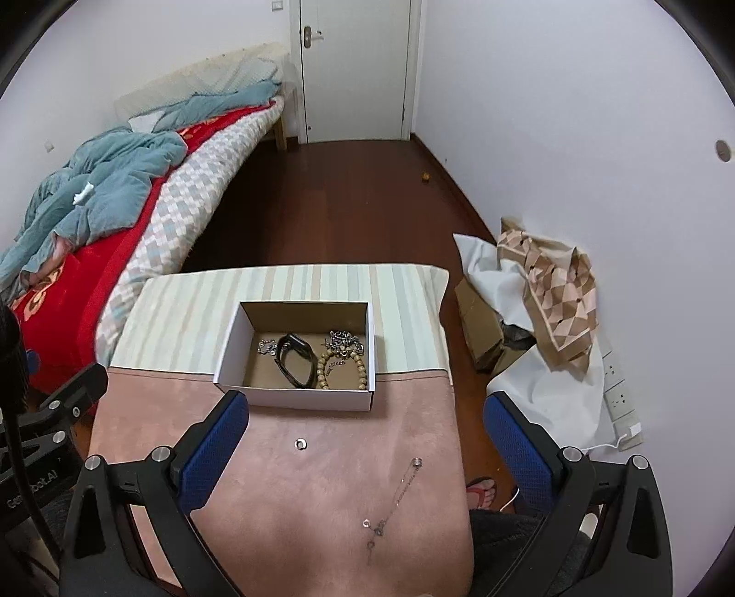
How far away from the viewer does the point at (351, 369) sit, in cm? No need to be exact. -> Approximately 37 centimeters.
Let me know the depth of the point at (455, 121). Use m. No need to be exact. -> Close to 1.26 meters.
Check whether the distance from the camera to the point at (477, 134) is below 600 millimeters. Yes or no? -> No.
